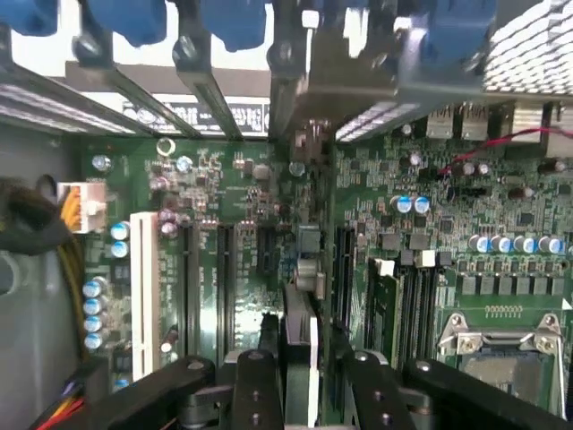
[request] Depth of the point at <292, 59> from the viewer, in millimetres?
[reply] roughly 75mm
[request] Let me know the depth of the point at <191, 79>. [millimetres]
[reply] roughly 81mm
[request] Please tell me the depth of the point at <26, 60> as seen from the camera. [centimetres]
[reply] roughly 7.4cm
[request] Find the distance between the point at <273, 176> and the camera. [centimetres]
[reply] roughly 18.5cm
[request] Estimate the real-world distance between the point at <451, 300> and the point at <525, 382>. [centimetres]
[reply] roughly 6.8cm
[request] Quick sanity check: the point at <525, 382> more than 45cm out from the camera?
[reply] no
